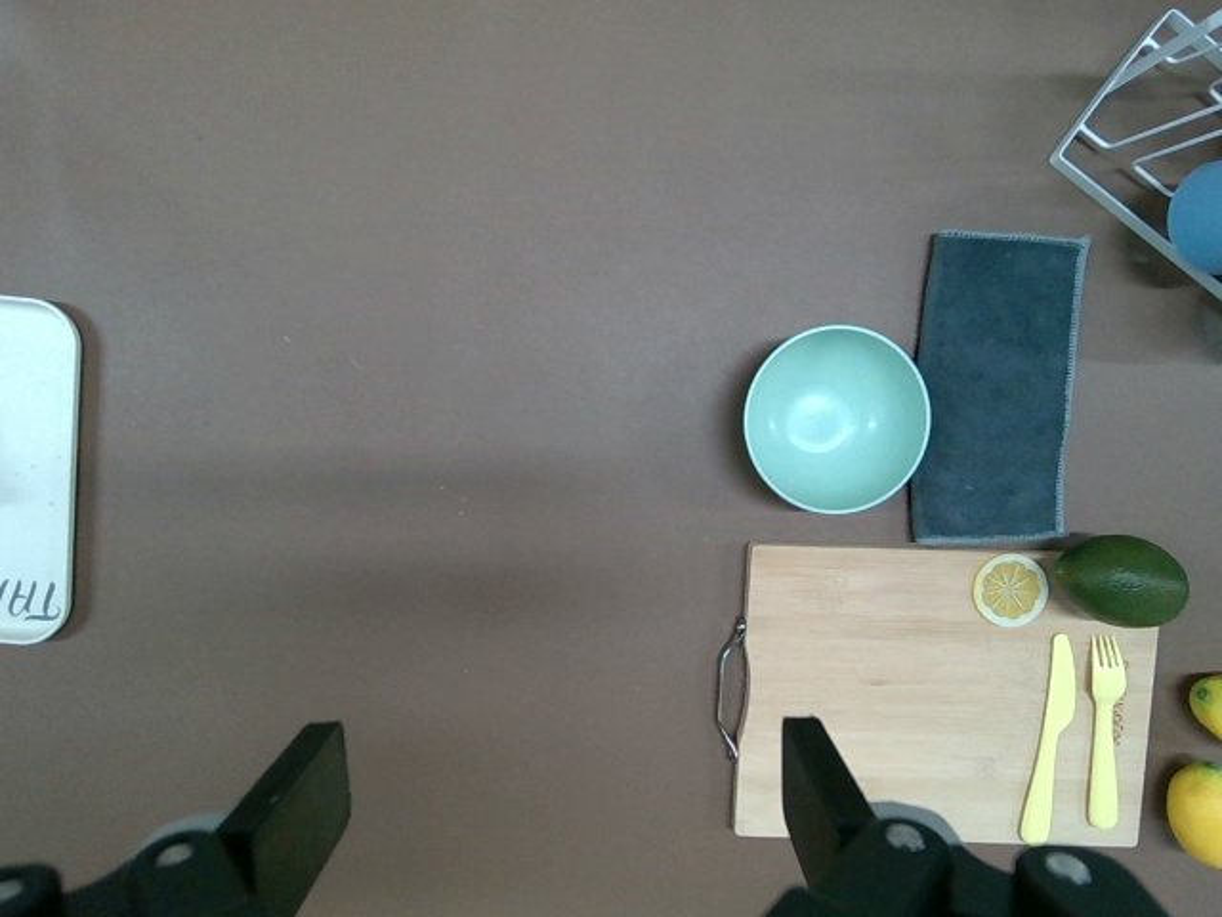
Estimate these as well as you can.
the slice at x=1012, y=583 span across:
5.8 centimetres
